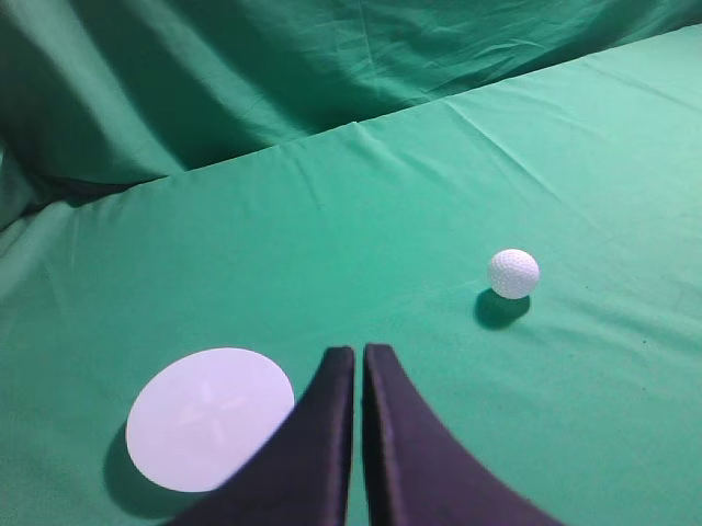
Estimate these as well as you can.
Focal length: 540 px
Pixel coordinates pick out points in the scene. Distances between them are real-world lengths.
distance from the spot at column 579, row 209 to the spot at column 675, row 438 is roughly 9.8 in
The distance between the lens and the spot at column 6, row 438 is 15.8 in.
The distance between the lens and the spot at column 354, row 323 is 17.7 in.
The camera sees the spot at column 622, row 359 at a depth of 15.2 in.
